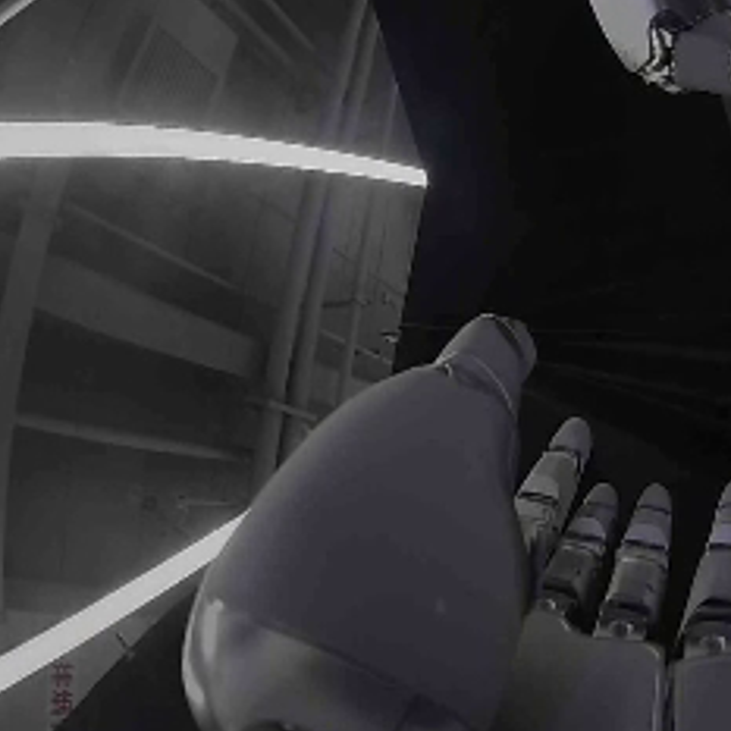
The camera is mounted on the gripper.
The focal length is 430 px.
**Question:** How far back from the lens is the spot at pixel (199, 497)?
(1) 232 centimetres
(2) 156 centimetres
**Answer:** (1) 232 centimetres

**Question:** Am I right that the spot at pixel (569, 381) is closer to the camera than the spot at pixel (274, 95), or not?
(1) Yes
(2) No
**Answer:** (1) Yes

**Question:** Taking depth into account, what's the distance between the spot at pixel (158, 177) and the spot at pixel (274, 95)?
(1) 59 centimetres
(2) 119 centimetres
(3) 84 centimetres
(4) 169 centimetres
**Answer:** (3) 84 centimetres

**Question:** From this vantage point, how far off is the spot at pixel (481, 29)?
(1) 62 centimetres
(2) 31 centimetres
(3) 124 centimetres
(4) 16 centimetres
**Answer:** (3) 124 centimetres

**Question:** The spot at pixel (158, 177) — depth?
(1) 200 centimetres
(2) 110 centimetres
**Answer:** (1) 200 centimetres

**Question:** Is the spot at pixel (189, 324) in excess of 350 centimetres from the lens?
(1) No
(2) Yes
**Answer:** (1) No

